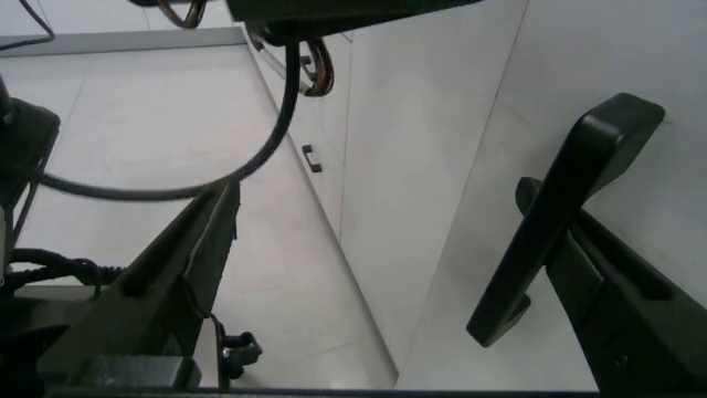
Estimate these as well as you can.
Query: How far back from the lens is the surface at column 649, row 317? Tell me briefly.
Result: The surface at column 649, row 317 has a depth from the camera of 0.067 m.
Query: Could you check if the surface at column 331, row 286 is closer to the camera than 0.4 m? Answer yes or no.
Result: No
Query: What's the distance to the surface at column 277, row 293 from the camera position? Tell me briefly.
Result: The distance between the lens and the surface at column 277, row 293 is 0.850 m.
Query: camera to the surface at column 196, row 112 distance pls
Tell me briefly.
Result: The camera sees the surface at column 196, row 112 at a depth of 1.441 m.
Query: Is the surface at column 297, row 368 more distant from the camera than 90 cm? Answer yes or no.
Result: No
